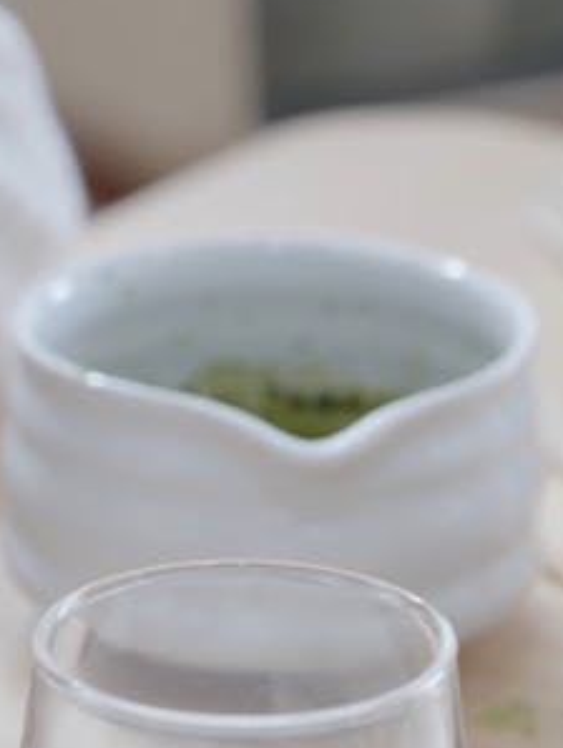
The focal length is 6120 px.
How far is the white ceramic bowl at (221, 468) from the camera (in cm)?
128.1
